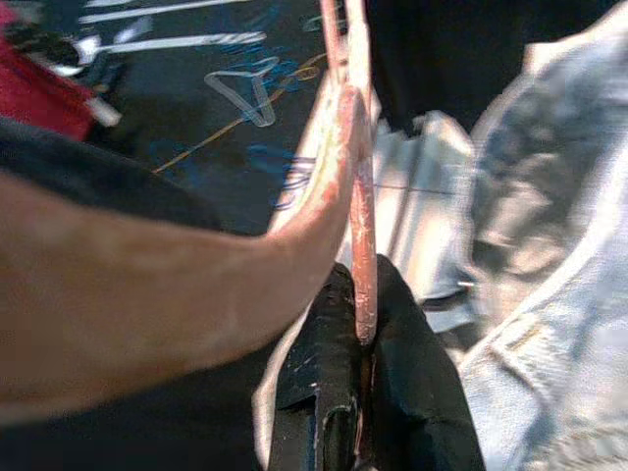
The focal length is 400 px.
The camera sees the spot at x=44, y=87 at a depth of 99.9 cm.
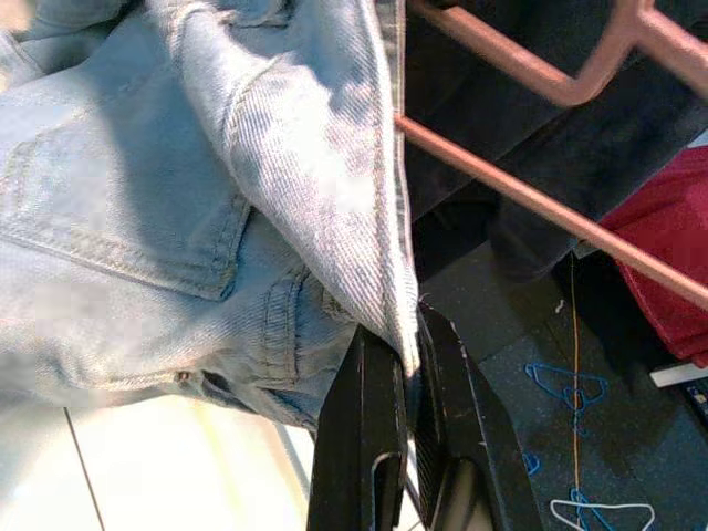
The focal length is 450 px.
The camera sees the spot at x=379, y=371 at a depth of 7.7 cm.
